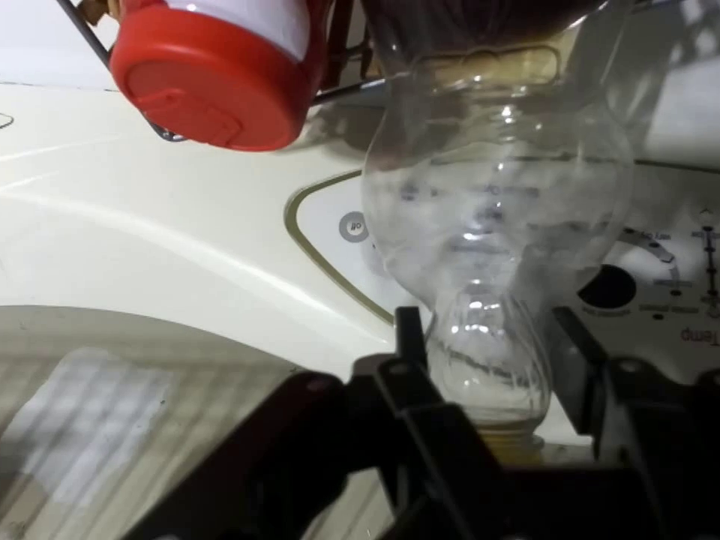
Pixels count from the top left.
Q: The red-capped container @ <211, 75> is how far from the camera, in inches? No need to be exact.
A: ~7 inches
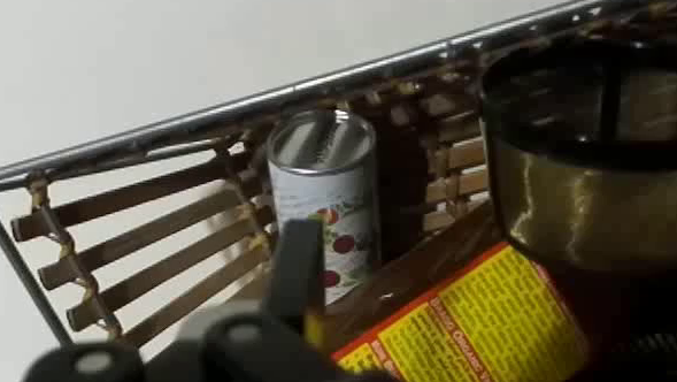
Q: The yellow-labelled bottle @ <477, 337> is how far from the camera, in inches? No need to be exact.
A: ~11 inches
